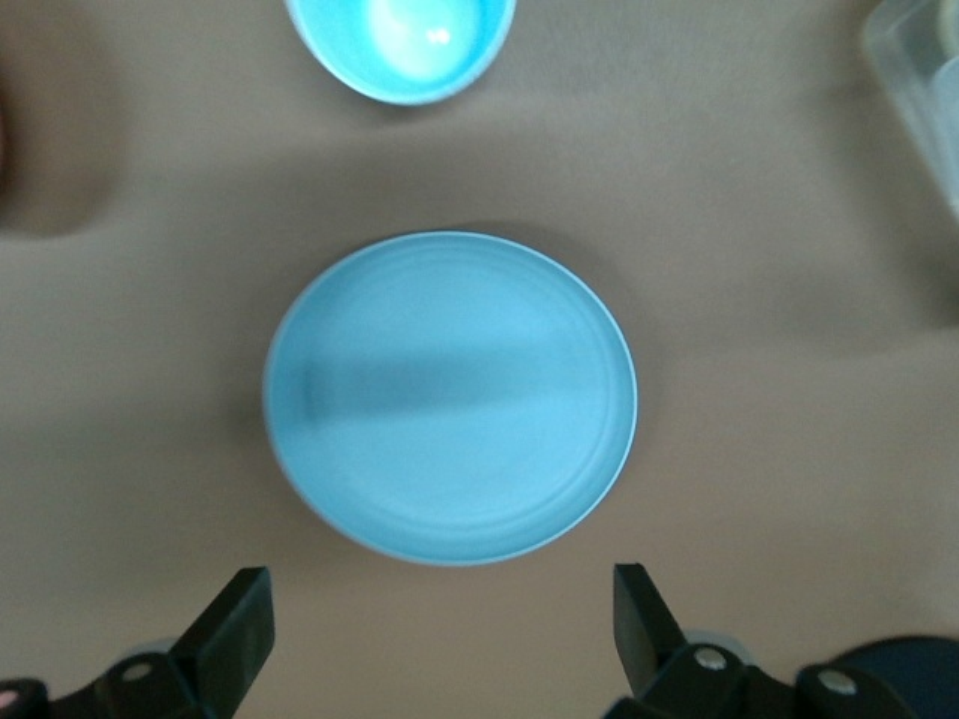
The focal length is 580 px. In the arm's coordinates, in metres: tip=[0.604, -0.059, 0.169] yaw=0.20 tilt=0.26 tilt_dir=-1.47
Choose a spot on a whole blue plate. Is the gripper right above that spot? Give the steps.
Whole blue plate: at (448, 394)
Spot straight below the gripper: (468, 357)
Gap right in the image ≈ -0.011 m
Gap up in the image ≈ -0.023 m
Image right, in the arm's axes = (cos(yaw), sin(yaw)) = (cos(0.20), sin(0.20)) = (0.980, 0.199)
Image up, in the arm's axes = (-sin(yaw), cos(yaw)) = (-0.199, 0.980)
Move = gap right * image right + gap up * image up = -0.011 * (0.980, 0.199) + (-0.023) * (-0.199, 0.980) = (-0.006, -0.025) m
Goal = tip + move = (0.604, -0.059) + (-0.006, -0.025) = (0.598, -0.084) m
Distance to move = sqrt((-0.006)^2 + (-0.025)^2) = 0.026 m
Lined up (within 0.02 m)? 0.026 >= 0.02, so no
